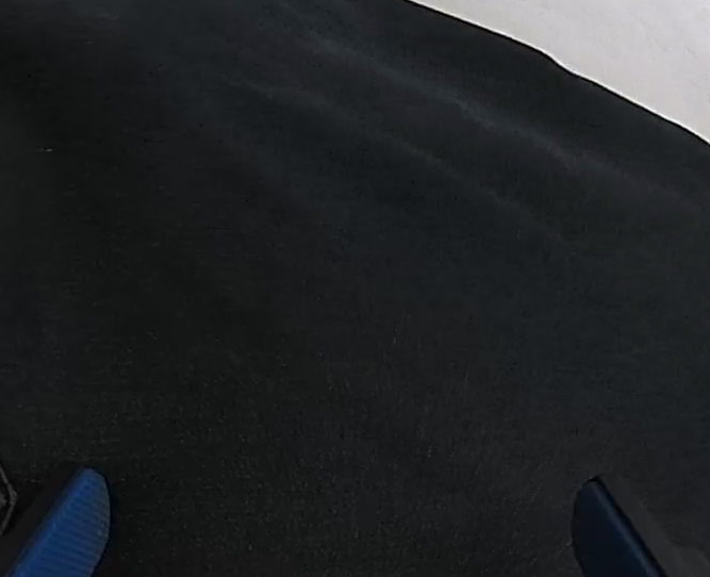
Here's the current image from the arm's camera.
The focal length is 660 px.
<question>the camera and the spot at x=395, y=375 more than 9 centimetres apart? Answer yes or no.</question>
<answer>Yes.</answer>
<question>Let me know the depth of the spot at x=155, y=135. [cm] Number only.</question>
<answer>13.5</answer>
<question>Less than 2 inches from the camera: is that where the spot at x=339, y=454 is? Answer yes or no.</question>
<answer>No.</answer>
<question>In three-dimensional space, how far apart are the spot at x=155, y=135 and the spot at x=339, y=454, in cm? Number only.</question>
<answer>7.7</answer>
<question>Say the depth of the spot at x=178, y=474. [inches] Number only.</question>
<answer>4.4</answer>
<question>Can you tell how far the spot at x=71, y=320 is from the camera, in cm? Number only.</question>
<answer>11.6</answer>
